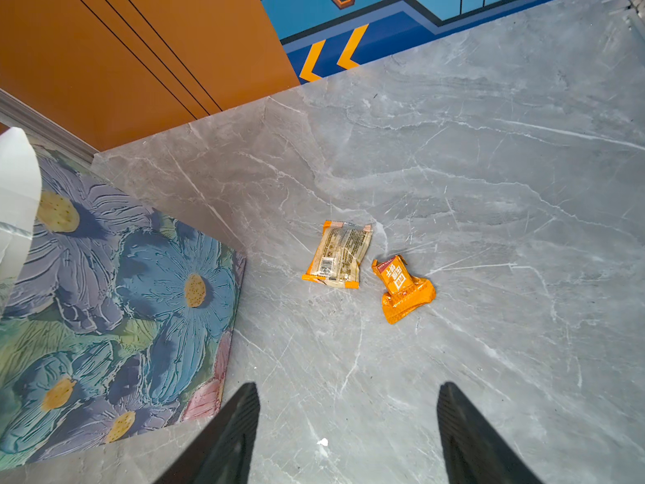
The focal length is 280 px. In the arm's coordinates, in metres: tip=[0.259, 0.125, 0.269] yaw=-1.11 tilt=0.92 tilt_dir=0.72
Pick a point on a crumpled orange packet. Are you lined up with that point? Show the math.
Crumpled orange packet: pixel (403, 287)
Going straight down, the gripper lands at: (416, 376)
Offset right in the image ≈ -0.004 m
Offset up in the image ≈ 0.093 m
Image right, in the arm's axes = (cos(yaw), sin(yaw)) = (cos(-1.11), sin(-1.11)) = (0.445, -0.896)
Image up, in the arm's axes = (-sin(yaw), cos(yaw)) = (0.896, 0.445)
Move = offset right · image right + offset up · image up = -0.004 · (0.445, -0.896) + 0.093 · (0.896, 0.445) = (0.082, 0.045) m
Goal = tip + move = (0.259, 0.125) + (0.082, 0.045) = (0.341, 0.170) m
Length of the move = √(0.082² + 0.045²) = 0.094 m
Lined up (within 0.02 m)? 0.094 ≥ 0.02, so no
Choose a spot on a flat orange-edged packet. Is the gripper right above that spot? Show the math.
Flat orange-edged packet: pixel (342, 253)
Going straight down, the gripper lands at: (416, 376)
Offset right in the image ≈ -0.081 m
Offset up in the image ≈ 0.142 m
Image right, in the arm's axes = (cos(yaw), sin(yaw)) = (cos(-1.11), sin(-1.11)) = (0.445, -0.896)
Image up, in the arm's axes = (-sin(yaw), cos(yaw)) = (0.896, 0.445)
Move = offset right · image right + offset up · image up = -0.081 · (0.445, -0.896) + 0.142 · (0.896, 0.445) = (0.091, 0.136) m
Goal = tip + move = (0.259, 0.125) + (0.091, 0.136) = (0.350, 0.261) m
Length of the move = √(0.091² + 0.136²) = 0.164 m
Lined up (within 0.02 m)? 0.164 ≥ 0.02, so no
